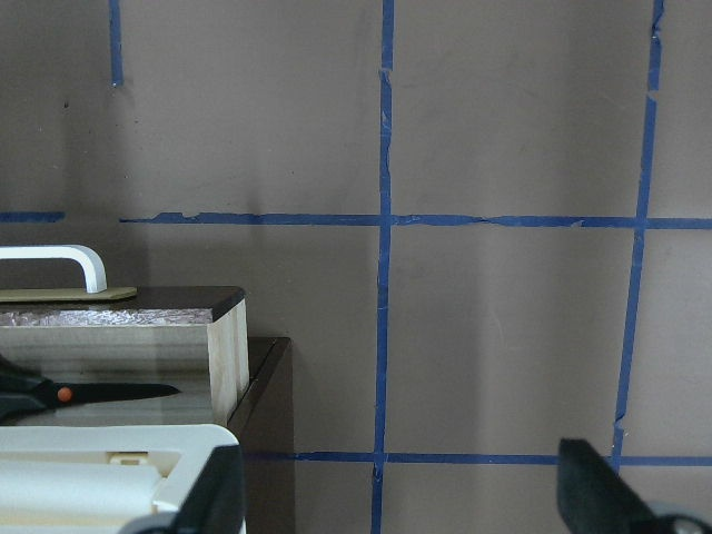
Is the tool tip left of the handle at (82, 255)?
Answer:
No
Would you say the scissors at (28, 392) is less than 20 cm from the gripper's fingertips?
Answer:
No
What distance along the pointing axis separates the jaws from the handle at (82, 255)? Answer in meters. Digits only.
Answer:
0.22
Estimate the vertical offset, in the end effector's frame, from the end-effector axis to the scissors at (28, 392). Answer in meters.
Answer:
down 0.05
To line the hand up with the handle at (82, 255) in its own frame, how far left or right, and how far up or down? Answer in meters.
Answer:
left 0.21, up 0.04
